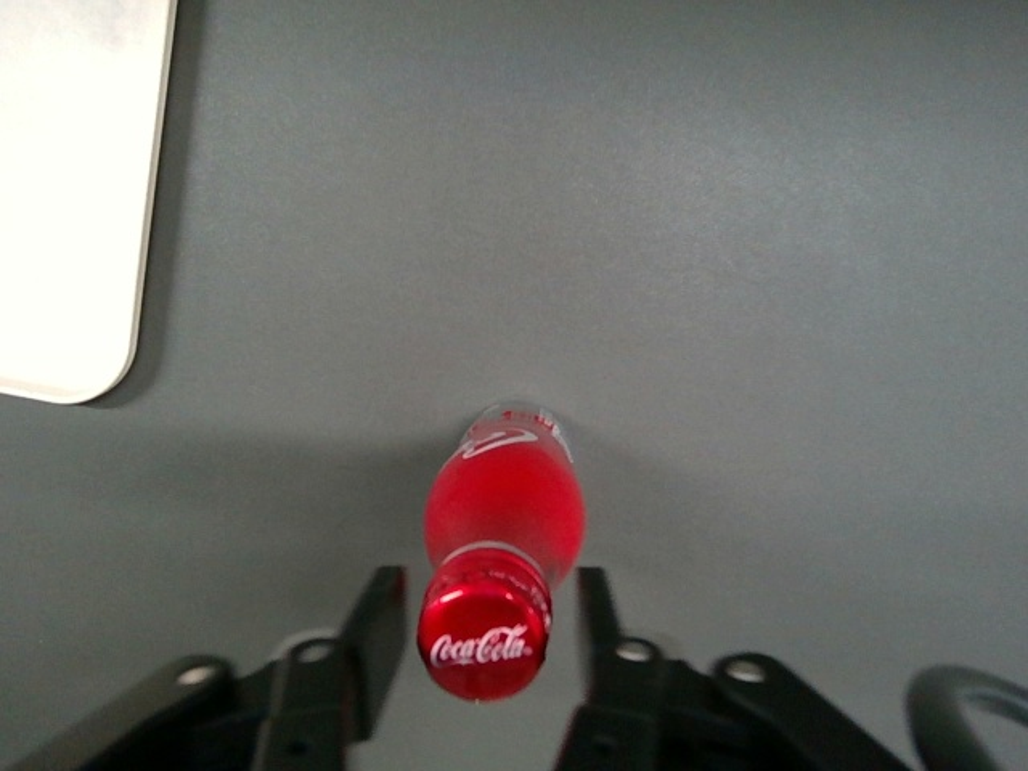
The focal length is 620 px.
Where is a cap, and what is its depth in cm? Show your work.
Position in the image: (484, 625)
Edge pixels: (484, 548), (484, 699)
Apparent span = 699 - 548 = 151 px
Actual span: about 2.9 cm
Depth = focal length * actual span / apparent span = 620 * 2.9 / 151 = 11.9 cm
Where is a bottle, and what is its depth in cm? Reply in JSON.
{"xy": [505, 509], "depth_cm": 16.2}
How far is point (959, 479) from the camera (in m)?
0.296
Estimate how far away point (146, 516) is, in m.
0.305
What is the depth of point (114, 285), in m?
0.292
